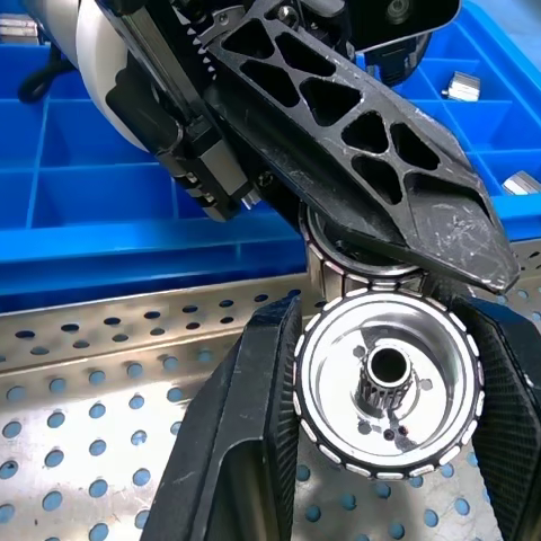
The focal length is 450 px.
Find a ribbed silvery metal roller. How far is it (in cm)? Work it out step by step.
Pixel: (390, 395)
Endpoints: (388, 290), (388, 479)
Apparent span = 479 - 290 = 189 px
Real span ~ 3.2 cm
Distance from the camera = focal length * real span / apparent span = 450 * 3.2 / 189 = 7.6 cm
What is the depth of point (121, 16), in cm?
7.6
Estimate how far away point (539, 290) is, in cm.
24.6
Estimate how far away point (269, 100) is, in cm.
8.4
